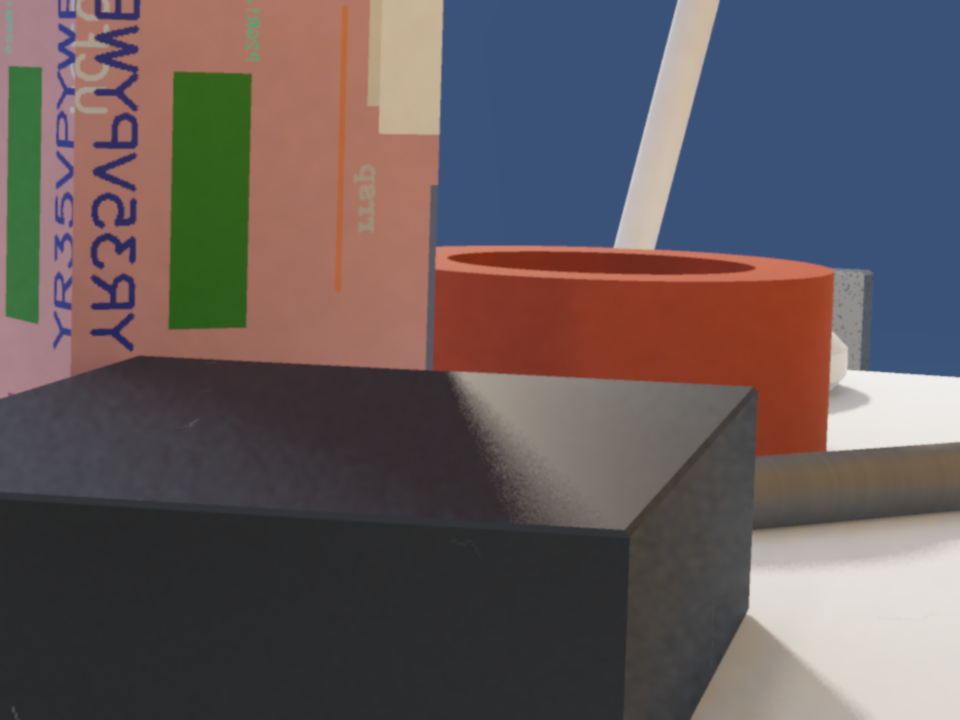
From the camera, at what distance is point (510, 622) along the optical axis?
0.345 meters

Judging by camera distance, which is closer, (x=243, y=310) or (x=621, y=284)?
(x=243, y=310)

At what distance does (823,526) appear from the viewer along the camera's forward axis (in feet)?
1.983

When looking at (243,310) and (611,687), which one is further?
(243,310)

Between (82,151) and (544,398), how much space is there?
0.102m

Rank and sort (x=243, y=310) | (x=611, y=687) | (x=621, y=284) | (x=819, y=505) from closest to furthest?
(x=611, y=687)
(x=243, y=310)
(x=819, y=505)
(x=621, y=284)

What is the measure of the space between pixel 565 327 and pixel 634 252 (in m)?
0.100

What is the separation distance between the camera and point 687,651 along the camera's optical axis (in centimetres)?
40.9

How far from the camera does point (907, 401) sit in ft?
2.757

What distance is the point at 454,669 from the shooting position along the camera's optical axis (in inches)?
13.64

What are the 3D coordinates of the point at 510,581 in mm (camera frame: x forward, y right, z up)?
(344, 4, -27)

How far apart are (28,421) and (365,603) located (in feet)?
0.313

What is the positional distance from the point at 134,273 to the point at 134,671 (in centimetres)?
17.7

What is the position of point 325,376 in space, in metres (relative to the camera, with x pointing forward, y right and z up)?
(0.496, -0.027, -0.003)

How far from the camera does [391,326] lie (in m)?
0.552

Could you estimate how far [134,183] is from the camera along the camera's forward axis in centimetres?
52.0

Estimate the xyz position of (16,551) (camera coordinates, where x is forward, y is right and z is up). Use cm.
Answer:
(35.6, -5.8, -2.4)

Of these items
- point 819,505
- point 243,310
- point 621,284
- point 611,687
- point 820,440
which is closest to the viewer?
point 611,687

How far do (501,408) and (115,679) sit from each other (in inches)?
4.66

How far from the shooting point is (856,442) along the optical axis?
2.439ft

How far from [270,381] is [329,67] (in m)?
0.080

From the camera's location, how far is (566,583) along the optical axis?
343 millimetres

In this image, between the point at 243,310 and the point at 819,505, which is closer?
the point at 243,310
